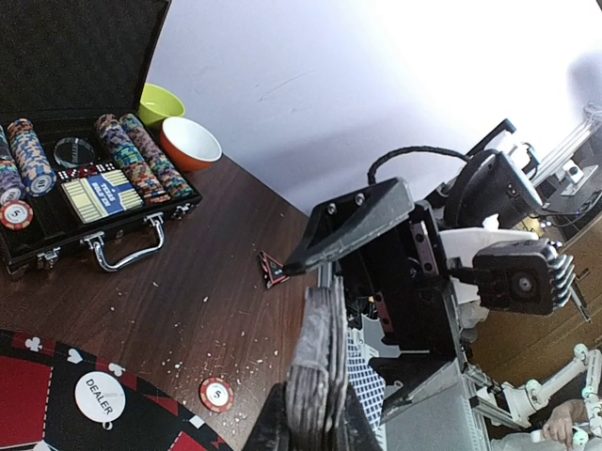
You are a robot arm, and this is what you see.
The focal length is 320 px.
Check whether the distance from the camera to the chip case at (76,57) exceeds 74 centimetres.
no
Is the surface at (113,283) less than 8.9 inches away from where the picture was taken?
no
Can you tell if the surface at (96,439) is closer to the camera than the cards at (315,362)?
no
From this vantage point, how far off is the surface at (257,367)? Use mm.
364 millimetres
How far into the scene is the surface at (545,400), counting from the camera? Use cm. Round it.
75 centimetres
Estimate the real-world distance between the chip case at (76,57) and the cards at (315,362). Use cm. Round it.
49 centimetres
